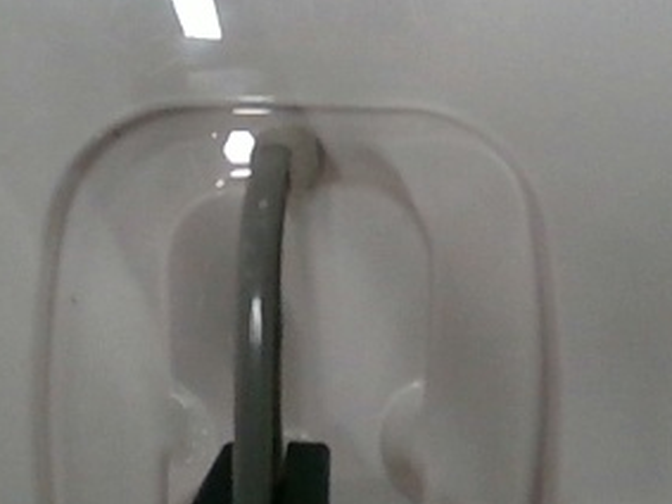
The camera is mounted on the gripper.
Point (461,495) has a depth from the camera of 356 mm.
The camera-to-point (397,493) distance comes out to 350 mm.
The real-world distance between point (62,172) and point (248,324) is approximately 204 mm.
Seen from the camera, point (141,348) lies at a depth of 320 mm.
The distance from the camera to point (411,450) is 351 mm.
